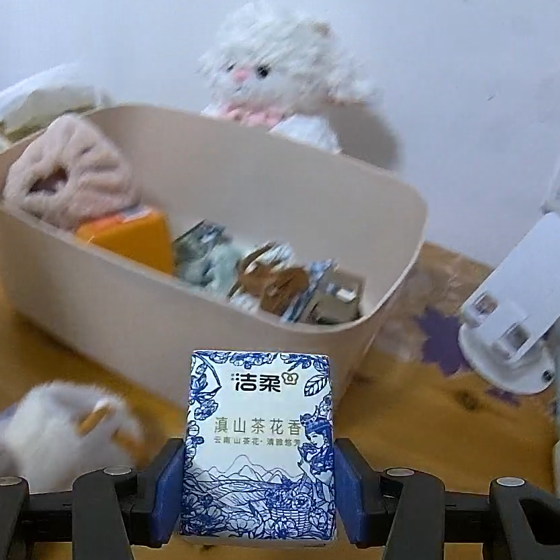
Quick check: is the blue tissue pack less than 8 centimetres wide? (Y/N)
Answer:
Y
The lamb plush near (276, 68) stays where it is. Does the blue tissue pack need to move up or down in the image to get there?
Answer:
up
would the lamb plush travel farther from the camera or closer to it on its way to the blue tissue pack?
Answer:
closer
